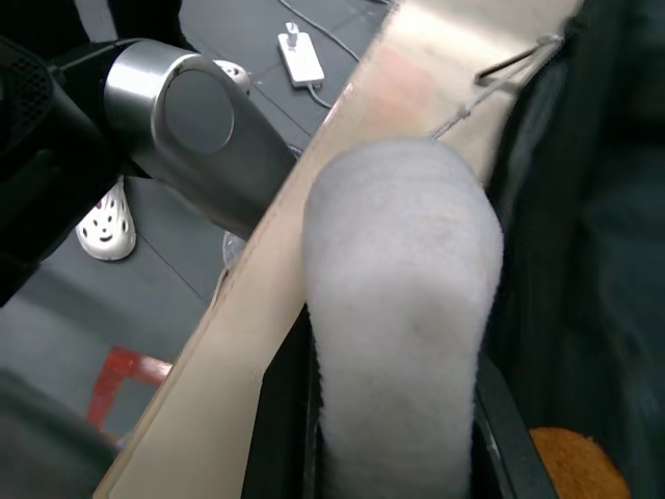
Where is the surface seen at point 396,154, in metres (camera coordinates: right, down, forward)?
(0.011, -0.015, 0.069)

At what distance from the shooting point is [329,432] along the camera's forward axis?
0.061m

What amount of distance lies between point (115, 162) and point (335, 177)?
23.3 centimetres

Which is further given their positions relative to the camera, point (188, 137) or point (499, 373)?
point (188, 137)

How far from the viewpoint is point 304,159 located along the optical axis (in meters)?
0.206

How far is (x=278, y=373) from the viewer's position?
6.8 cm

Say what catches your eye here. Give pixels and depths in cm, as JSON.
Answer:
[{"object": "fuzzy white plush toy", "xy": [400, 312], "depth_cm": 5.6}]

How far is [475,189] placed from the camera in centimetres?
6.9

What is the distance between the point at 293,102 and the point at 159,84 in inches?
30.32

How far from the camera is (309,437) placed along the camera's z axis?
5.9cm

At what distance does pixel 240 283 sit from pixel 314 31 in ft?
3.519

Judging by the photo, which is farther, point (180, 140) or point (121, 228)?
point (121, 228)

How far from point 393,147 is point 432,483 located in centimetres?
5.4

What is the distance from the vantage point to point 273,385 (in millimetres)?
66

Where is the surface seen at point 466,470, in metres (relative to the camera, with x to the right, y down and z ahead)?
(0.020, 0.034, 0.062)

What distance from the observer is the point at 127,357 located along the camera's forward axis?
724mm

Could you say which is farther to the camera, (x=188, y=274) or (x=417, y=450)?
(x=188, y=274)

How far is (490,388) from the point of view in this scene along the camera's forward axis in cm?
6.7
